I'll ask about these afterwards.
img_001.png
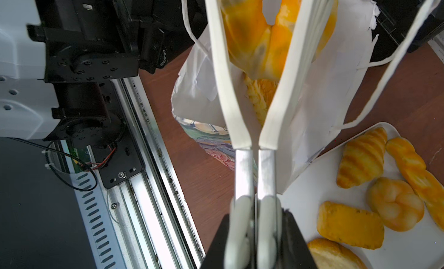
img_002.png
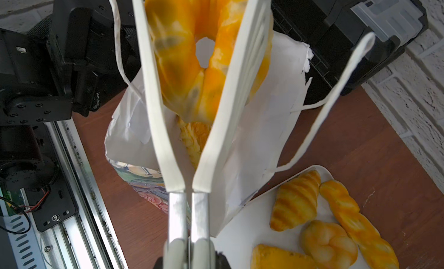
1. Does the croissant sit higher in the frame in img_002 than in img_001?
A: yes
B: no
B: no
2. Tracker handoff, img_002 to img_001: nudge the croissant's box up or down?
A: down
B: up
B: up
